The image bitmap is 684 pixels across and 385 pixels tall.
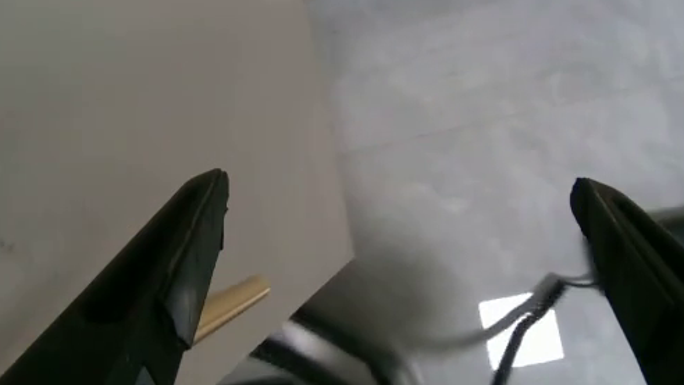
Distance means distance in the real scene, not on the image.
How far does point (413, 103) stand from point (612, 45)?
0.341 meters

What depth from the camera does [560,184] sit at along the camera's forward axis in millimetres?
745

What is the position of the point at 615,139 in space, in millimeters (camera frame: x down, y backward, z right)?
(-88, -732, 455)

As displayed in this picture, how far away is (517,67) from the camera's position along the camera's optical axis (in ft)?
2.476

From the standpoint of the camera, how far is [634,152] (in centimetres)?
72.7

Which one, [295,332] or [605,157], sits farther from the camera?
[605,157]

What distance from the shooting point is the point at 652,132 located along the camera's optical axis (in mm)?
722

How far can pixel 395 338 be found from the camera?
0.812 metres

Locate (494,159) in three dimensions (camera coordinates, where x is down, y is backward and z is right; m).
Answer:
(-0.056, -0.760, 0.258)

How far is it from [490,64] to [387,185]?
10.58 inches

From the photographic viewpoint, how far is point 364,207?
792 millimetres

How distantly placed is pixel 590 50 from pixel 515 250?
1.170 ft

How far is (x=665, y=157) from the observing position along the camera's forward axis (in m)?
0.718

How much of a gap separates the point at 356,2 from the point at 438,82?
19.8 cm

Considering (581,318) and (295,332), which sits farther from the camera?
(581,318)

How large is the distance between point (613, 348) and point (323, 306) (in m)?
0.505

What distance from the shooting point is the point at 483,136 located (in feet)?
2.508

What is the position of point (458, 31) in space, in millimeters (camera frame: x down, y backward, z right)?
(-273, -766, 197)

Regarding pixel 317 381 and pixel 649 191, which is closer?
pixel 317 381

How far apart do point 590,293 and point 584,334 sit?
0.068 meters

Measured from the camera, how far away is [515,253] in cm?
76.0
